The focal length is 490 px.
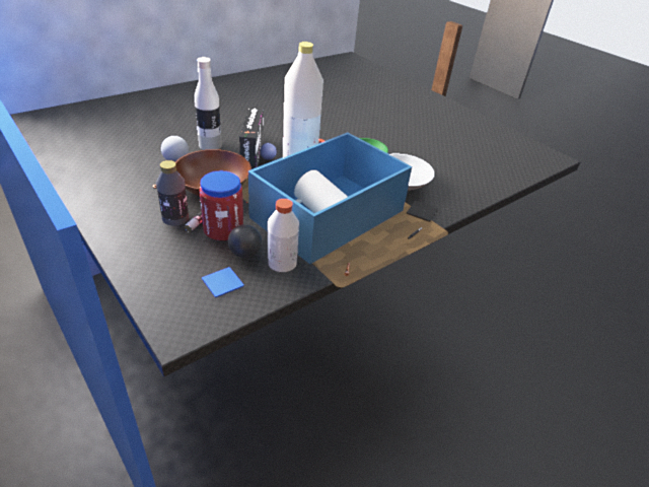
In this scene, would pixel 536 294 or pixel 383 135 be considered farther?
pixel 536 294

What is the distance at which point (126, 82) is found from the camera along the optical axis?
1.533 metres

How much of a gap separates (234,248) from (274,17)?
111.4cm

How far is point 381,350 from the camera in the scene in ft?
5.500

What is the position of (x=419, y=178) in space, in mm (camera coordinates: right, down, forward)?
(245, -169, 1269)

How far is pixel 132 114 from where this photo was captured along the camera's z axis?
56.72 inches

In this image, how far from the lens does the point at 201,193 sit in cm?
97.1

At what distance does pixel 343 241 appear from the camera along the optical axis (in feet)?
3.410

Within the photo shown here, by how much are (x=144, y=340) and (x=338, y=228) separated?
0.419 metres

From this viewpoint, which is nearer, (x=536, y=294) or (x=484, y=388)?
(x=484, y=388)

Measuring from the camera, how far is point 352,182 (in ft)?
4.065

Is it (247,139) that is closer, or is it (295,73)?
(295,73)

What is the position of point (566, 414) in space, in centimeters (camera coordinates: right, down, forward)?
(75.6, 53.4, 153.8)

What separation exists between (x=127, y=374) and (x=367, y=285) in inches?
35.70

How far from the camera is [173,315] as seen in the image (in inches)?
33.90

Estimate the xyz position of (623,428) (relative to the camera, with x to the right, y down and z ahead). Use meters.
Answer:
(0.920, 0.570, 1.514)

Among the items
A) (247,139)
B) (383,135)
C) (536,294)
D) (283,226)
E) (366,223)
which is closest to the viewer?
(283,226)

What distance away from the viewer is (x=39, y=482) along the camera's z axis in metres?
1.260

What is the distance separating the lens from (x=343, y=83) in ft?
5.742

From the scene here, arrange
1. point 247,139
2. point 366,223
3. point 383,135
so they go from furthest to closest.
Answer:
point 383,135 → point 247,139 → point 366,223

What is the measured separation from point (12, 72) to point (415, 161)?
1112mm

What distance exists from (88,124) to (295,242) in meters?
0.814

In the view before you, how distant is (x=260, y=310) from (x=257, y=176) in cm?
28.8
